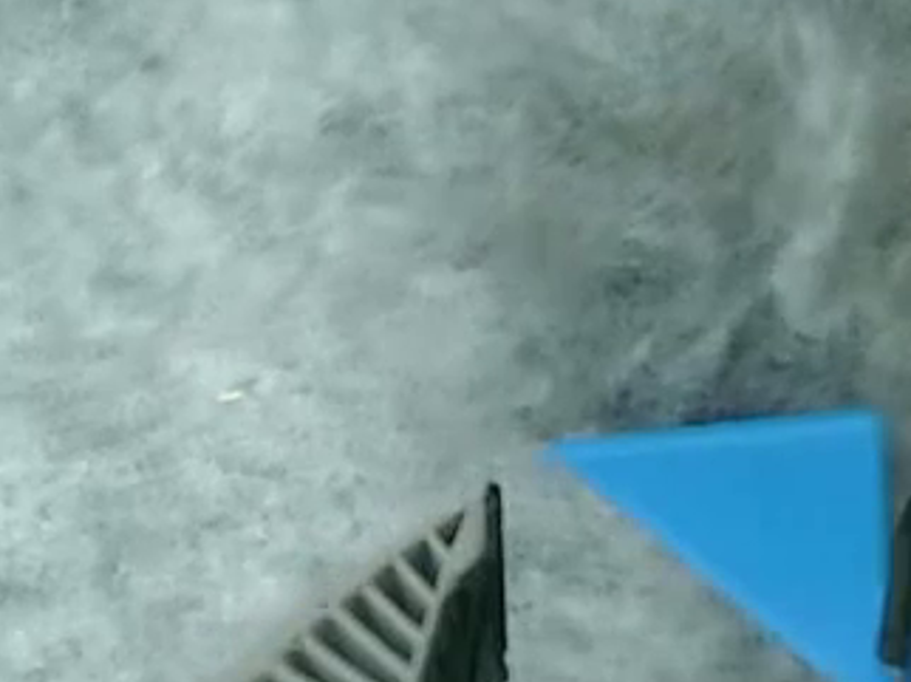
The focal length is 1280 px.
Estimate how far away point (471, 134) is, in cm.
12.9
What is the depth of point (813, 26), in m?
0.128
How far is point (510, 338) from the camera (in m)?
0.133
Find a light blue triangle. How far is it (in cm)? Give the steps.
Location: (773, 507)
Edge pixels: (717, 587), (863, 410)
Apparent size = sqrt((863 - 717)**2 + (587 - 410)**2) = 229 px
True size ~ 2.3 cm
Distance = focal length * true size / apparent size = 1280 * 2.3 / 229 = 12.9 cm
